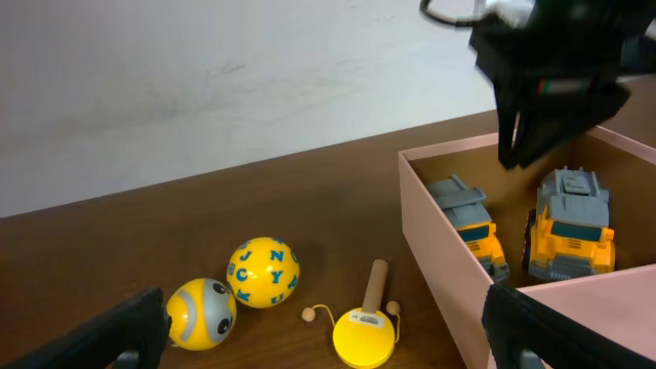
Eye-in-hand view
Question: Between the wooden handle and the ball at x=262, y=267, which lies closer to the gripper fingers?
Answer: It's the ball.

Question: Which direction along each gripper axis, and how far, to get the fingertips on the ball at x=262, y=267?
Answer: Shift 5.6 cm to the left, 11.4 cm down and 15.2 cm forward.

